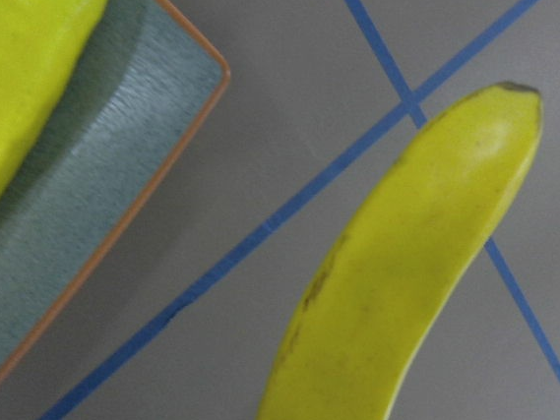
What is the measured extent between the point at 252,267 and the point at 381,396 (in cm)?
20.3

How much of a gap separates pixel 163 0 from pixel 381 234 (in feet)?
0.514

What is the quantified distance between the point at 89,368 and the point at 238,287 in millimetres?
105

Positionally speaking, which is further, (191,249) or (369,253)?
(191,249)

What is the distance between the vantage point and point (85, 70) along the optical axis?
0.208m

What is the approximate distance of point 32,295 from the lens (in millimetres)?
213

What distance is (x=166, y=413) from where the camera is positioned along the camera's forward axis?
30.6 centimetres

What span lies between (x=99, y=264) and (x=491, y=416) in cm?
37.0

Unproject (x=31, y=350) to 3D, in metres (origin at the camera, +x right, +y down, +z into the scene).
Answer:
(-0.147, 0.084, 0.269)

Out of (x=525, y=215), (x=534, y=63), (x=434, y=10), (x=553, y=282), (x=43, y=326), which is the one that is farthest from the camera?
(x=553, y=282)

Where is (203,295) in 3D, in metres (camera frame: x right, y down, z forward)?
(-0.051, 0.057, 0.302)

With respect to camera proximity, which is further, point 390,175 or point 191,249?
point 191,249

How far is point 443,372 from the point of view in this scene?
38.8 centimetres

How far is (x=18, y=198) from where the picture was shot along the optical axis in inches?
8.33

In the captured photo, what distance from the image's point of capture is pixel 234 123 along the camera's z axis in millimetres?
290

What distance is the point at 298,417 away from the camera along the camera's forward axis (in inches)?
4.51

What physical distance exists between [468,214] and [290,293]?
227 mm

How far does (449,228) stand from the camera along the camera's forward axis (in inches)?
4.26

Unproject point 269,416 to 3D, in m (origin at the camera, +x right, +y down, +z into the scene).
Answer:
(-0.003, 0.053, 0.117)

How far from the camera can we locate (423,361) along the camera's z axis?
1.240ft

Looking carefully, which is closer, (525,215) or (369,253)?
(369,253)

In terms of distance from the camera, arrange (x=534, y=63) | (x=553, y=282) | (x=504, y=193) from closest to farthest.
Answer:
(x=504, y=193) < (x=534, y=63) < (x=553, y=282)

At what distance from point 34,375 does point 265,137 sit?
0.203 m
